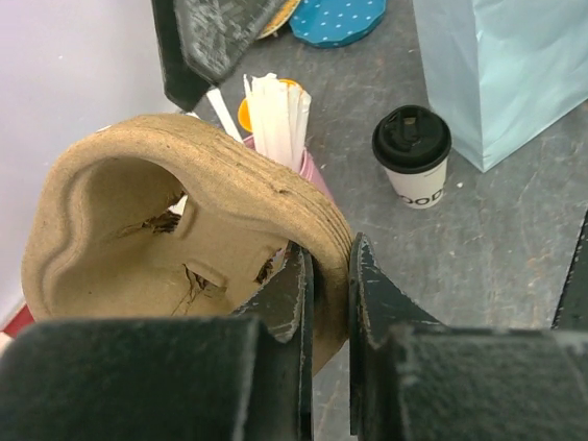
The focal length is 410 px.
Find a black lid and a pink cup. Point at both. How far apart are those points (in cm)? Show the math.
Black lid: at (411, 138), depth ≈ 45.5 cm
Pink cup: at (307, 164), depth ≈ 43.9 cm
Offset in the image plane ≈ 11.9 cm
Depth offset = 45.5 − 43.9 = 1.6 cm
Total distance = √(offset in the image plane² + depth offset²) = √(11.9² + 1.6²) = 12.0 cm
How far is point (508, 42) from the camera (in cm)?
40.3
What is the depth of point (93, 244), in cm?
13.4
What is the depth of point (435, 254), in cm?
50.3
